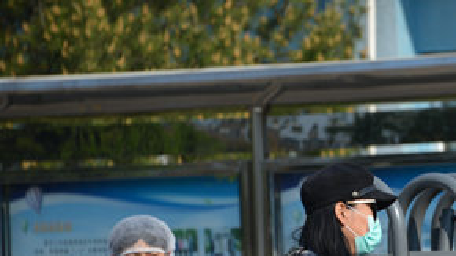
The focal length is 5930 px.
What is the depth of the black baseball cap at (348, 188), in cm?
1640.0
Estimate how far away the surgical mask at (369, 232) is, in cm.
1640.0
